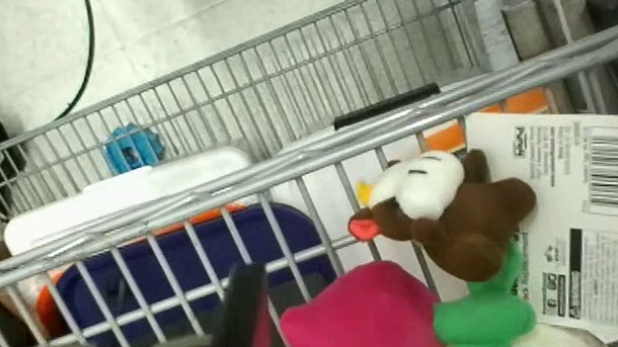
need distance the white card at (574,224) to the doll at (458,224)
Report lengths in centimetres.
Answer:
~5 cm
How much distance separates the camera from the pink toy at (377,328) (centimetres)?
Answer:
I'd say 33 cm.
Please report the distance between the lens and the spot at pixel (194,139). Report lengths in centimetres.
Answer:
Its depth is about 109 cm.
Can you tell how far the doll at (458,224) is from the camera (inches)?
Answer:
I'd say 12 in.
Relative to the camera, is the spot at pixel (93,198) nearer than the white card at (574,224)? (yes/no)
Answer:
No.
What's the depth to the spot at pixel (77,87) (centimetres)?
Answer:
About 111 cm from the camera.
